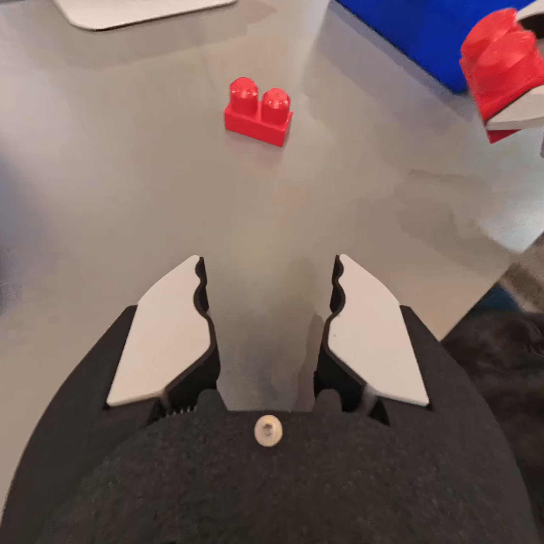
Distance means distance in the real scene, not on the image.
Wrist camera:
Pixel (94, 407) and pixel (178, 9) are eighteen inches apart.
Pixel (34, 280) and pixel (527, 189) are nineteen inches apart.
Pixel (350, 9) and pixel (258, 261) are eighteen inches apart.
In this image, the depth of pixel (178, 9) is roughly twelve inches.
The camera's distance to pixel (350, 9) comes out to fourteen inches.
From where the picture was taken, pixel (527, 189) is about ten inches away.
